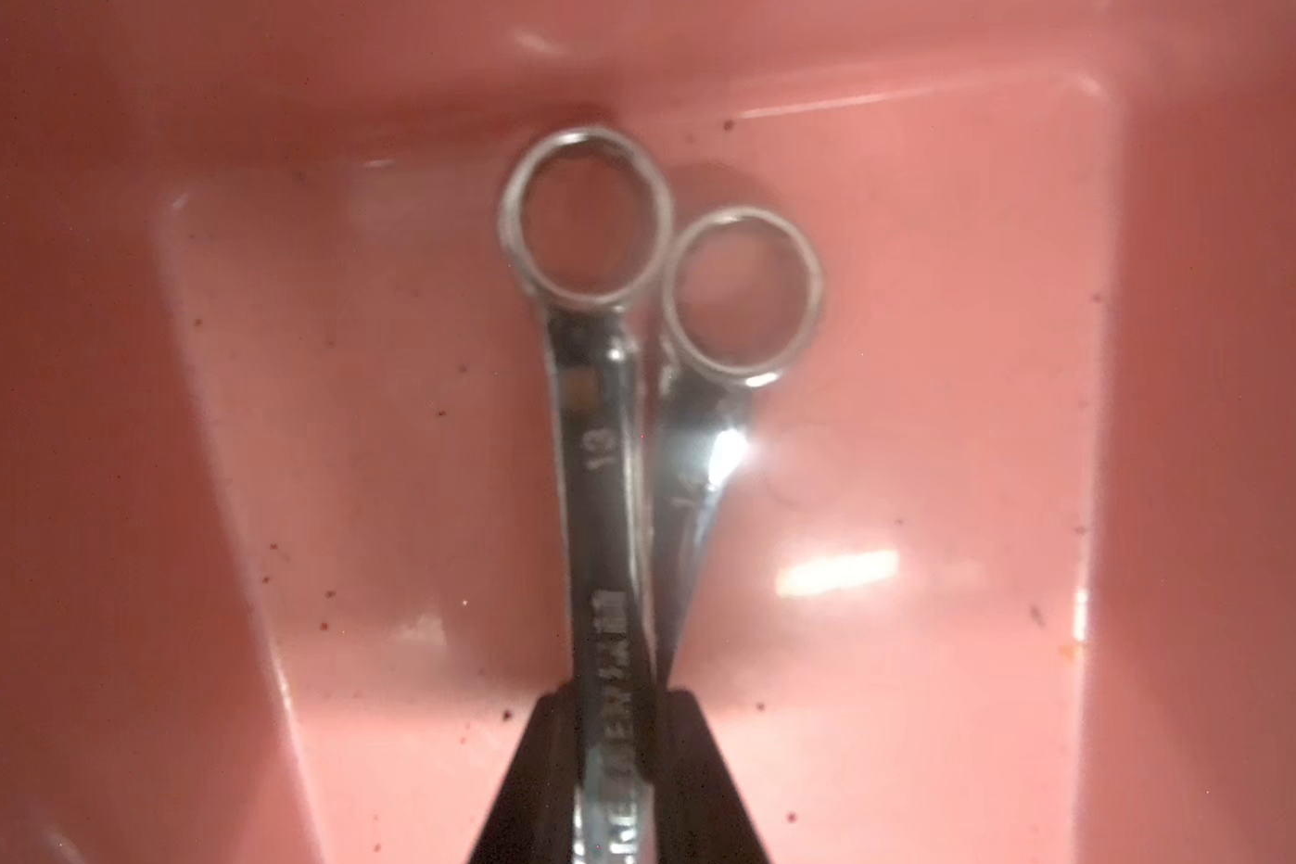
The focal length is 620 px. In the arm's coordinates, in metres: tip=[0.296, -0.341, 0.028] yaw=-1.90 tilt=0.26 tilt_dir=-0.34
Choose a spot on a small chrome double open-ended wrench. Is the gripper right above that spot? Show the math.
Small chrome double open-ended wrench: pixel (629, 532)
Where the gripper would land: (624, 700)
Gap right in the picture ~ 0.001 m
Gap up in the picture ~ 0.026 m
Picture right, in the arm's axes = (cos(yaw), sin(yaw)) = (cos(-1.90), sin(-1.90)) = (-0.323, -0.946)
Picture up, in the arm's axes = (-sin(yaw), cos(yaw)) = (0.946, -0.323)
Move = gap right * picture right + gap up * picture up = 0.001 * (-0.323, -0.946) + 0.026 * (0.946, -0.323) = (0.024, -0.009) m
Goal = tip + move = (0.296, -0.341) + (0.024, -0.009) = (0.320, -0.350) m
Distance to move = sqrt(0.024**2 + (-0.009)**2) = 0.026 m
Lined up (within 0.02 m)? 0.026 >= 0.02, so no
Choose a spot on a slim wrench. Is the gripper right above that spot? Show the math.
Slim wrench: pixel (592, 347)
Where the gripper would land: (624, 700)
Gap right in the picture ~ -0.005 m
Gap up in the picture ~ 0.051 m
Picture right, in the arm's axes = (cos(yaw), sin(yaw)) = (cos(-1.90), sin(-1.90)) = (-0.323, -0.946)
Picture up, in the arm's axes = (-sin(yaw), cos(yaw)) = (0.946, -0.323)
Move = gap right * picture right + gap up * picture up = -0.005 * (-0.323, -0.946) + 0.051 * (0.946, -0.323) = (0.050, -0.012) m
Goal = tip + move = (0.296, -0.341) + (0.050, -0.012) = (0.346, -0.353) m
Distance to move = sqrt(0.050**2 + (-0.012)**2) = 0.051 m
Lined up (within 0.02 m)? 0.051 >= 0.02, so no
